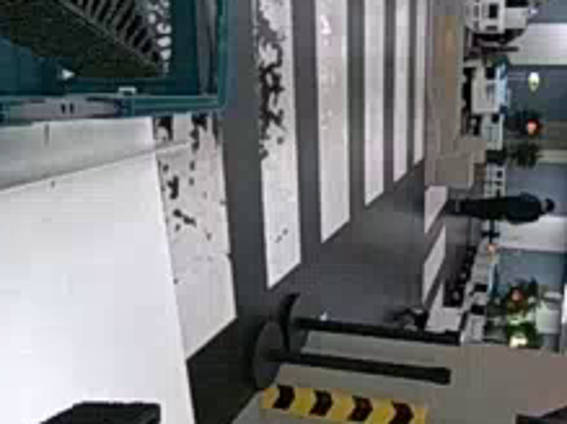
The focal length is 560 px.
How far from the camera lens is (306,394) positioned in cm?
263.0

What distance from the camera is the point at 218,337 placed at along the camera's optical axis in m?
2.31

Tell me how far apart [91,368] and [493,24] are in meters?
9.07

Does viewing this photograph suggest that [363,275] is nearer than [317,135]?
No

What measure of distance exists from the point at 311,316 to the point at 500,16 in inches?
275.40

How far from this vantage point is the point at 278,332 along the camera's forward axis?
108.12 inches

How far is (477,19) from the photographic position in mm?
8418

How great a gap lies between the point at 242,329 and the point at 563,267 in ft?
42.65

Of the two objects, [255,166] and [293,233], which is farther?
[293,233]

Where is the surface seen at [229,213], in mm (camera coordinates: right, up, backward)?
(-209, -8, -2339)

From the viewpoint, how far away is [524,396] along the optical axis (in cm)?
251.3

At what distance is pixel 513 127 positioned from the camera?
43.781 feet

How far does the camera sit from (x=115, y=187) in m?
0.57

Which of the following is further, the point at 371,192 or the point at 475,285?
the point at 475,285

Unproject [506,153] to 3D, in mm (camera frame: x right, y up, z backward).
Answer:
(5603, 1484, -13554)

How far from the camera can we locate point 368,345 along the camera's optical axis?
319.9 centimetres

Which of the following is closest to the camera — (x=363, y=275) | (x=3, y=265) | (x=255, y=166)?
(x=3, y=265)

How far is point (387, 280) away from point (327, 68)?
8.106ft

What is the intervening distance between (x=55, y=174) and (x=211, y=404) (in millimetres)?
1961

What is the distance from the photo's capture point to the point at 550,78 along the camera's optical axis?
1292.6 cm

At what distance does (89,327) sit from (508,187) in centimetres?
1447.2

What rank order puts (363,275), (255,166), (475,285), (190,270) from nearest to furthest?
(190,270) → (255,166) → (363,275) → (475,285)

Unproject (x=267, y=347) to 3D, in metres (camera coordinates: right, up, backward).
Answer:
(-0.065, -0.637, -2.639)
